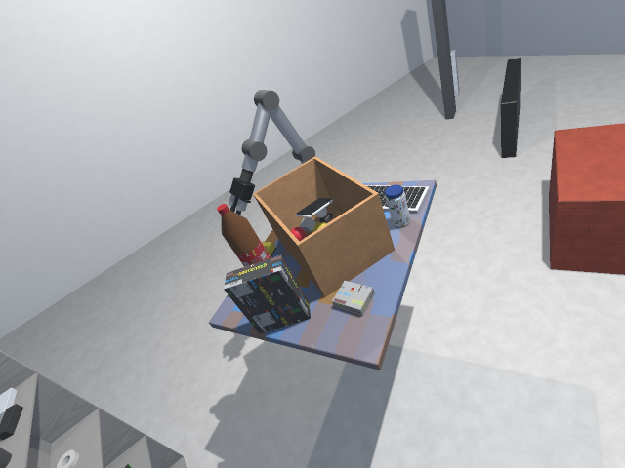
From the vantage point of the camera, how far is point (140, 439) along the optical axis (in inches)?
59.19

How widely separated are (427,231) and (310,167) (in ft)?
4.231

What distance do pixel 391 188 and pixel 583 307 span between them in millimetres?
1190

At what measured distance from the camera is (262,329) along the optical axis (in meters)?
0.980

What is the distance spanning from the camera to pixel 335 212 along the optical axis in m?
1.301

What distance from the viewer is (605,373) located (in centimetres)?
133.3

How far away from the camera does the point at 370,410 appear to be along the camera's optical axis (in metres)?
1.538

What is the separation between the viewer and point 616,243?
1491 millimetres

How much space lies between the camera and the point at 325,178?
1.226m

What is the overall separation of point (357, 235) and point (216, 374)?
148.0cm

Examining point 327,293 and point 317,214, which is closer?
point 327,293

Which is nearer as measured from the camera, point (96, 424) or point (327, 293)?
point (327, 293)

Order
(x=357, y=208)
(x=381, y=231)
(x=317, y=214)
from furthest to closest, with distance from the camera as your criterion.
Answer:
1. (x=317, y=214)
2. (x=381, y=231)
3. (x=357, y=208)

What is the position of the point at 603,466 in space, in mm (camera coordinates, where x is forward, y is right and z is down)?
(1147, 975, 782)

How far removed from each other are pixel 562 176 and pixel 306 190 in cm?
120.4

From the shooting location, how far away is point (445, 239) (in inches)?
83.82

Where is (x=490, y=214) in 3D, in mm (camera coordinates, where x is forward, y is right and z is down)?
(2153, 1122, -126)

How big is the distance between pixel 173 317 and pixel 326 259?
1.954 m

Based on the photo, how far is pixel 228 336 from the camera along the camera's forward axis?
7.115 ft

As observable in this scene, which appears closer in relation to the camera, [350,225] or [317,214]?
[350,225]

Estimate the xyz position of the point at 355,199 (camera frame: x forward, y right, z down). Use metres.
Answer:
(1.070, 0.136, -0.109)

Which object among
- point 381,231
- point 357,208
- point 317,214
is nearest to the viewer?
point 357,208

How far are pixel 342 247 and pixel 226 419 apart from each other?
133.0cm
